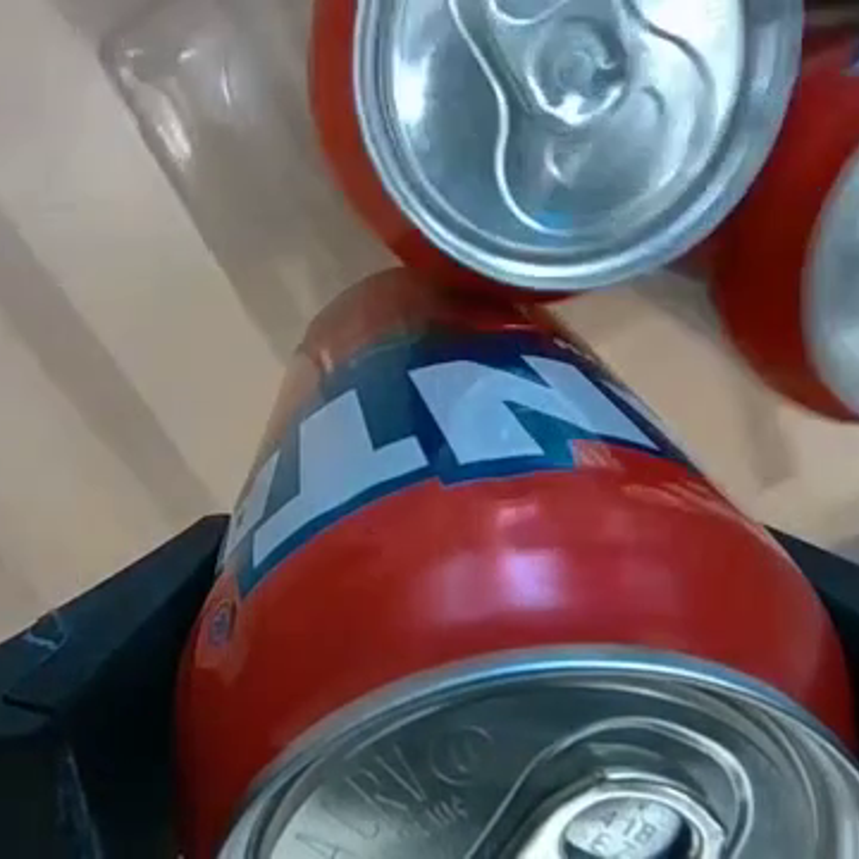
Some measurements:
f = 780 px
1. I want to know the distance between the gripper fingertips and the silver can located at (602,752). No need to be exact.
Around 0.05 m.
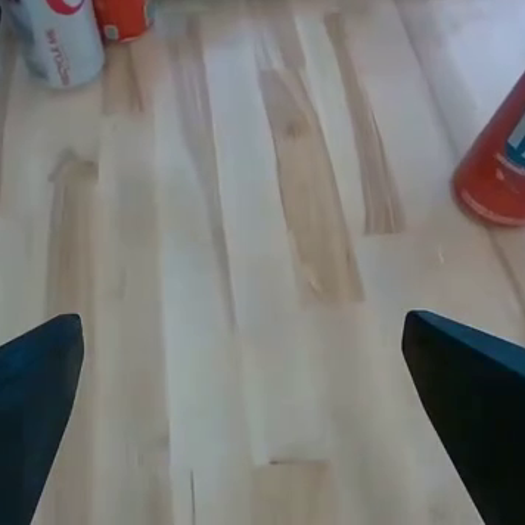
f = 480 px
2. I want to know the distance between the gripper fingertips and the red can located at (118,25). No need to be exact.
Around 0.39 m.
